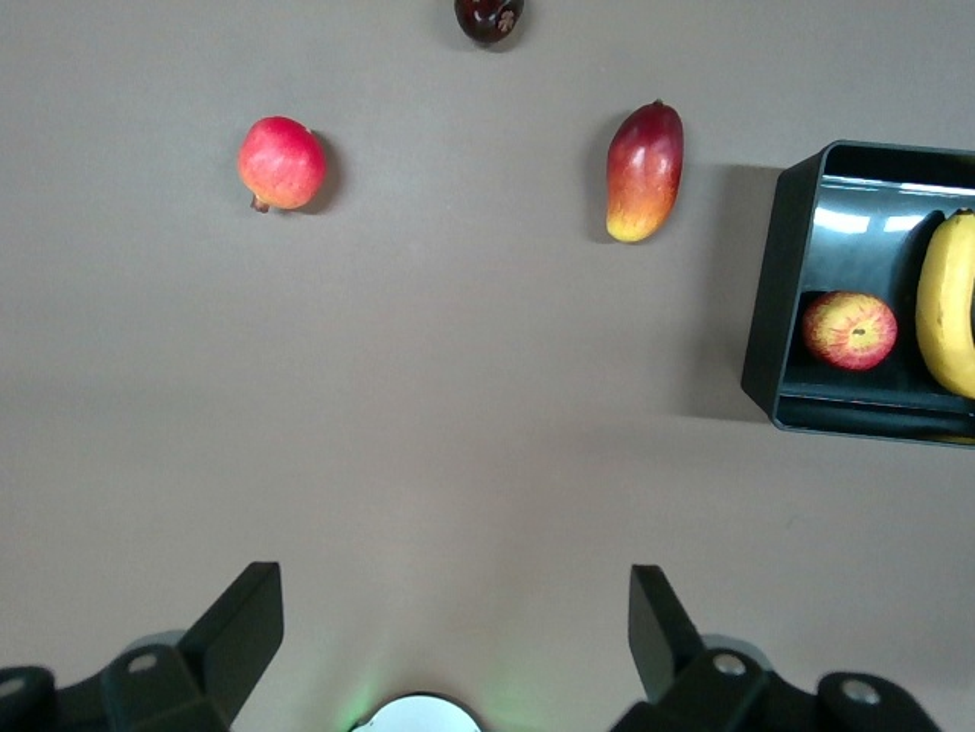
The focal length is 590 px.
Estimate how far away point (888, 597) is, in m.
0.651
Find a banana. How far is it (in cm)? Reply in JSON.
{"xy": [945, 307], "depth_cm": 54.6}
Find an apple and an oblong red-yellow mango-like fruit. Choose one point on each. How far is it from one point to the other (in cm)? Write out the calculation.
Apple: pixel (850, 328), depth ≈ 52.7 cm
Oblong red-yellow mango-like fruit: pixel (646, 171), depth ≈ 51.6 cm
Difference in the image plane ≈ 23.2 cm
Depth difference = 52.7 - 51.6 = 1.1 cm
Distance = sqrt(difference in the image plane^2 + depth difference^2) = sqrt(23.2^2 + 1.1^2) = 23.2 cm
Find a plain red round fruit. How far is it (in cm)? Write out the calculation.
Position in the image: (284, 162)
Edge pixels: (281, 116), (281, 209)
Apparent span = 209 - 116 = 93 px
Actual span ≈ 8.0 cm
Depth = focal length * actual span / apparent span = 590 * 8.0 / 93 = 50.8 cm
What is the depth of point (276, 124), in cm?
52.0
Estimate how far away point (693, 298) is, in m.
0.594
